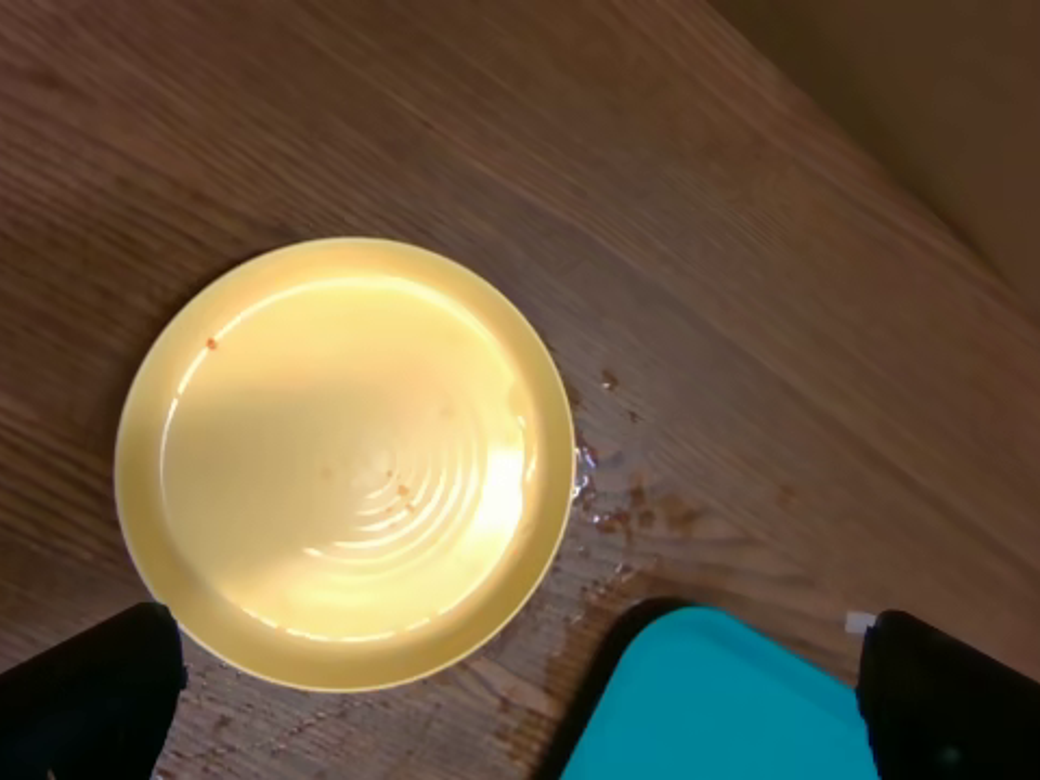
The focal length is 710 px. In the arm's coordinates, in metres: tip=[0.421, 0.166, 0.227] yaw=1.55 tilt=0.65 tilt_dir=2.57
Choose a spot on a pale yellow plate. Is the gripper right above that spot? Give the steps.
Pale yellow plate: at (345, 453)
Going straight down, the gripper lands at: (325, 511)
Offset right in the image ~ 0.007 m
Offset up in the image ~ 0.025 m
Image right, in the arm's axes = (cos(yaw), sin(yaw)) = (cos(1.55), sin(1.55)) = (0.021, 1.000)
Image up, in the arm's axes = (-sin(yaw), cos(yaw)) = (-1.000, 0.021)
Move = offset right * image right + offset up * image up = 0.007 * (0.021, 1.000) + 0.025 * (-1.000, 0.021) = (-0.025, 0.008) m
Goal = tip + move = (0.421, 0.166) + (-0.025, 0.008) = (0.396, 0.174) m
Length of the move = sqrt((-0.025)**2 + 0.008**2) = 0.026 m
Lined up (within 0.02 m)? 0.026 >= 0.02, so no
